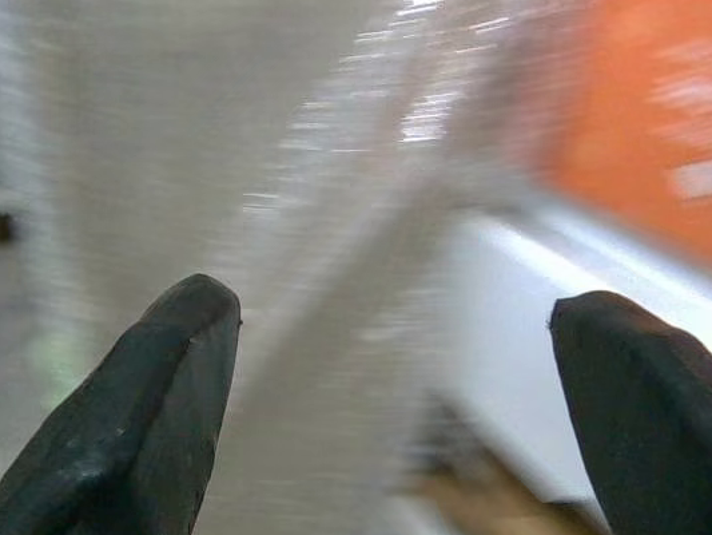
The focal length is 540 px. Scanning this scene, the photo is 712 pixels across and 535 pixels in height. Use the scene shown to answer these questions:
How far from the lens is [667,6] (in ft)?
0.820

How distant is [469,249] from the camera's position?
0.992 feet

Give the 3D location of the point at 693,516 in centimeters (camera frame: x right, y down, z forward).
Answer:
(3.9, 2.9, 6.2)

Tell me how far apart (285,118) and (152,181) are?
6.1cm

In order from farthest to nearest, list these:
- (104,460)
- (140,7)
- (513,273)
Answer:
(513,273)
(140,7)
(104,460)

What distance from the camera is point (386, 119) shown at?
0.247 metres

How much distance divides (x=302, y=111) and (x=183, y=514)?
190 mm

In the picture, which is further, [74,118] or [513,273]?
[513,273]

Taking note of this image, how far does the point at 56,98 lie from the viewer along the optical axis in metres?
0.195

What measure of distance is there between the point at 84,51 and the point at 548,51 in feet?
0.664

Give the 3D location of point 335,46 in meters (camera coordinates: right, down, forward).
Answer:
(-0.008, -0.092, 0.227)

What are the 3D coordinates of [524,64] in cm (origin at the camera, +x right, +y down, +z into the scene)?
(8.0, -9.6, 26.1)

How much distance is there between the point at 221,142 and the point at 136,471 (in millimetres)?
187

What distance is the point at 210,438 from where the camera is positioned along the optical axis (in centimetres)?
8.3

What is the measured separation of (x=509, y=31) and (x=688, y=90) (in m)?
0.086

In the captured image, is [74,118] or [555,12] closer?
[74,118]

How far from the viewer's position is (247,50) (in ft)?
0.705

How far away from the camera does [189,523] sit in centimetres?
7.4

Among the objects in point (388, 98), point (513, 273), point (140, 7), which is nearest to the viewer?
point (140, 7)

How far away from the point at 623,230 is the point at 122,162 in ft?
0.817

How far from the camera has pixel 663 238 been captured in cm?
27.7

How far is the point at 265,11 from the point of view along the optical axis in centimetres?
21.1

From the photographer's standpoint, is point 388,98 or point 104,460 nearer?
point 104,460
